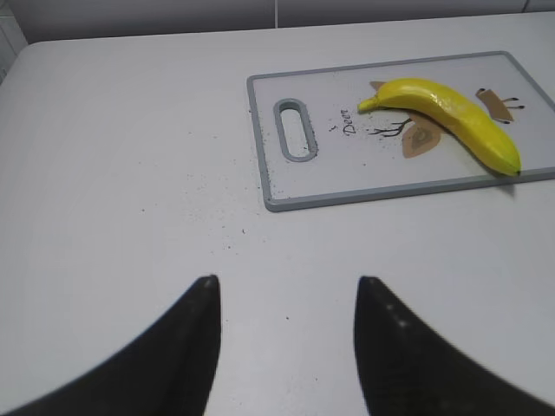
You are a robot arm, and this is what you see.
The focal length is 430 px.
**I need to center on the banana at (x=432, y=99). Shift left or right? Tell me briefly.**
Measured against the claw, the banana at (x=432, y=99) lies right.

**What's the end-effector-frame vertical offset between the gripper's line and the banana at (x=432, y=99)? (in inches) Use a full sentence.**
In the wrist camera image, the vertical offset of the banana at (x=432, y=99) from the gripper's pointing line is 0.1 inches up.

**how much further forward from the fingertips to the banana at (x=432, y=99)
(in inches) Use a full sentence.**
The banana at (x=432, y=99) lies ahead of the gripper tips, along the gripper axis, by 15.3 inches.

